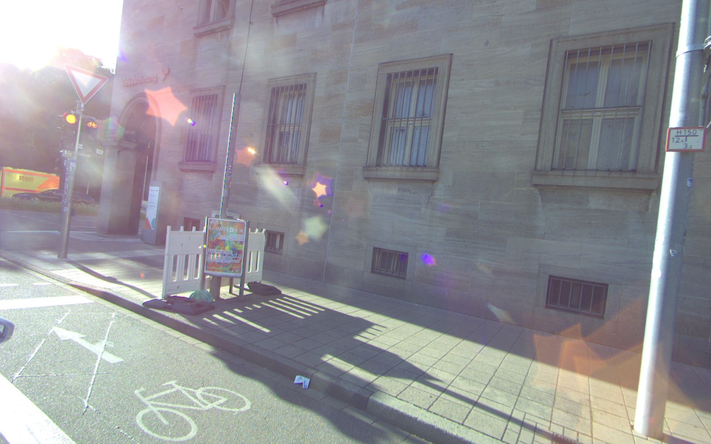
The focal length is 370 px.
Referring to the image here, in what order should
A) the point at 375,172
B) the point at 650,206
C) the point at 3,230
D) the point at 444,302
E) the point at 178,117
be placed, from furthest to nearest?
1. the point at 3,230
2. the point at 178,117
3. the point at 375,172
4. the point at 444,302
5. the point at 650,206

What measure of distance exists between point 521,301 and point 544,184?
76.2 inches

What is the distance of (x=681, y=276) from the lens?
120 inches

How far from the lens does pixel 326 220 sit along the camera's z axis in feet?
27.8

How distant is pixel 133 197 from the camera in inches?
567

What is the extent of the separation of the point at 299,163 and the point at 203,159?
4.19m

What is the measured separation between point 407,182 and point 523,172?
2158mm

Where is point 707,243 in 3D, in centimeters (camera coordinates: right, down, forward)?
(479, 15, 499)

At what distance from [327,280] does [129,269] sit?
4281mm

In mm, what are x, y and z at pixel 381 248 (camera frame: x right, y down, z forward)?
(522, 325, 7684)

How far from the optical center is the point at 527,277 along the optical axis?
6.22m

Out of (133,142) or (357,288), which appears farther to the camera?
(133,142)

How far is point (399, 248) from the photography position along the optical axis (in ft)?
24.5

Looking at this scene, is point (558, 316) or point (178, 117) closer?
point (558, 316)

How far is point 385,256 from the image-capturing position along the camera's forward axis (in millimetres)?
7913

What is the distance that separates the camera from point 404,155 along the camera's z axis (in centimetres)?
753

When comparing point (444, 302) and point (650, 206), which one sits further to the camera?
point (444, 302)

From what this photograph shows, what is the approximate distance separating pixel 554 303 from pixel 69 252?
10.7m

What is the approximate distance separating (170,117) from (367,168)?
7.88 meters

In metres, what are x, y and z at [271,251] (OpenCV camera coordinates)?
(-2.21, 0.47, 9.39)

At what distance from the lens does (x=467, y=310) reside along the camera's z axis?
668cm

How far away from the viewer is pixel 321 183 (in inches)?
338

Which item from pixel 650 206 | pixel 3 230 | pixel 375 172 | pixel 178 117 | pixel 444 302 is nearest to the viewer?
pixel 650 206
